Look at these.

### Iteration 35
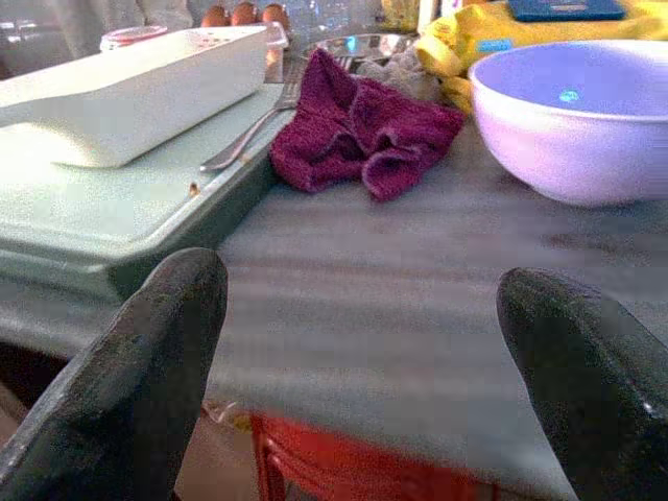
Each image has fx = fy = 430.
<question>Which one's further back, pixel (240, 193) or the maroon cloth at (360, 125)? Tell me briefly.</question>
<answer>The maroon cloth at (360, 125) is further away.</answer>

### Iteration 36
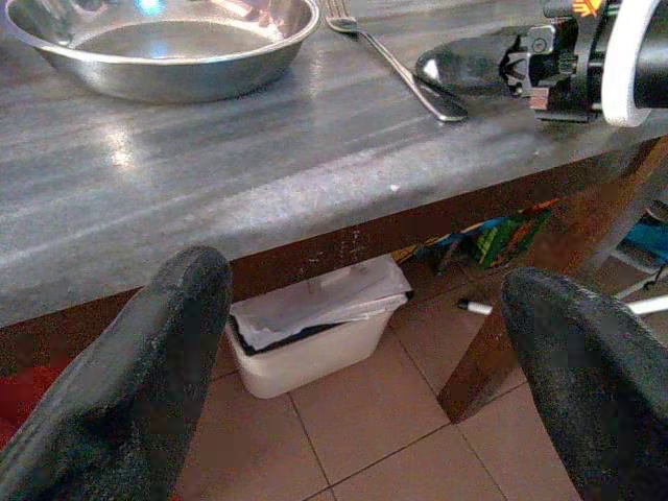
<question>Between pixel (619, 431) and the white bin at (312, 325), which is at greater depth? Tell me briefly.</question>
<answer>The white bin at (312, 325) is further.</answer>
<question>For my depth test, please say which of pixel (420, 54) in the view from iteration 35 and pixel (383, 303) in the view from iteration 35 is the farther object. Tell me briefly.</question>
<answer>That would be pixel (420, 54) in the view from iteration 35.</answer>
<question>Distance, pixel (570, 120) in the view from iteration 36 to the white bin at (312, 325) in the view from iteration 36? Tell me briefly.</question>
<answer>Close to 54.9 cm.</answer>
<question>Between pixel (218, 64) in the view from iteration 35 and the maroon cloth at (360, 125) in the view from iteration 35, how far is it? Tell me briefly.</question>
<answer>I get 12.7 cm.</answer>
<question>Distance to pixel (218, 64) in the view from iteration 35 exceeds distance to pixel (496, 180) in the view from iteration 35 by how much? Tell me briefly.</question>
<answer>Close to 6.7 cm.</answer>
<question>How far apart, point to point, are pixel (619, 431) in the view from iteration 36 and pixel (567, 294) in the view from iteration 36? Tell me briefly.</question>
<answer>About 2.4 cm, straight-line.</answer>
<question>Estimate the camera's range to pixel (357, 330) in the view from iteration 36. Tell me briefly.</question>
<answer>Roughly 78.4 cm.</answer>
